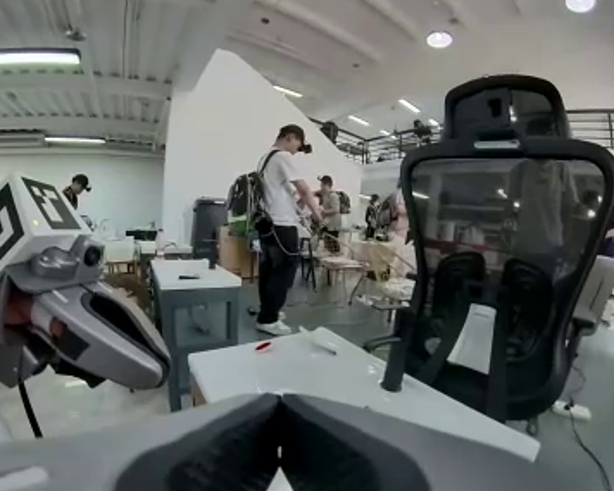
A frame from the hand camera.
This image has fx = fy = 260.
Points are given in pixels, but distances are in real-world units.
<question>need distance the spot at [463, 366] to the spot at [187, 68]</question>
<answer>That's roughly 332.9cm.</answer>
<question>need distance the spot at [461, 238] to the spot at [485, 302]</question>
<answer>That's roughly 17.1cm.</answer>
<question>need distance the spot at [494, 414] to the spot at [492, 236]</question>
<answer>That's roughly 42.0cm.</answer>
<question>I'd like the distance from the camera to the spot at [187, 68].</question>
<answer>Roughly 238.6cm from the viewpoint.</answer>
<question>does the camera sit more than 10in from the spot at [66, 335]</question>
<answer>No.</answer>
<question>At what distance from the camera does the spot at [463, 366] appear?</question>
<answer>It's roughly 55.7cm from the lens.</answer>
